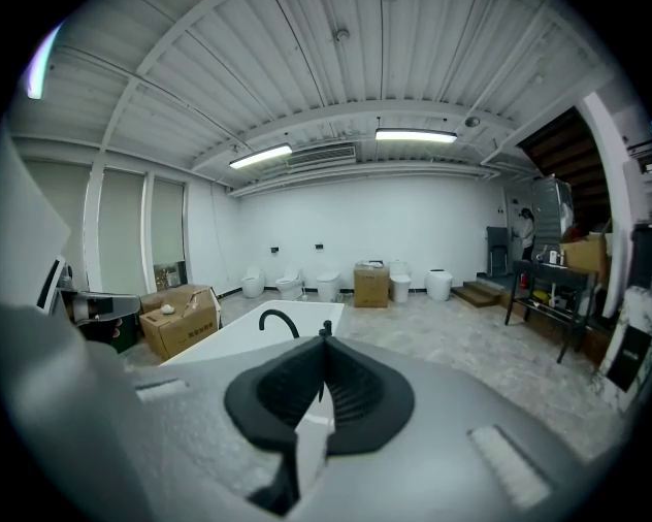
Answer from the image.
Find the depth of point (432,142). (Unit: feet) Leave out the unit.
7.0
Find the depth of point (316,217). (Unit: feet) Leave out the unit.
11.4
Find the depth of point (329,293). (Unit: feet) Leave out the unit.
9.4
Find the depth of point (294,213). (Unit: feet) Leave out the unit.
11.8
Find the depth of point (284,226). (Unit: feet) Leave out the unit.
12.1
Find the depth of point (360,289). (Unit: feet) Leave out the unit.
8.6
Camera distance of point (453,223)? (Unit: feet) Leave out the unit.
9.2
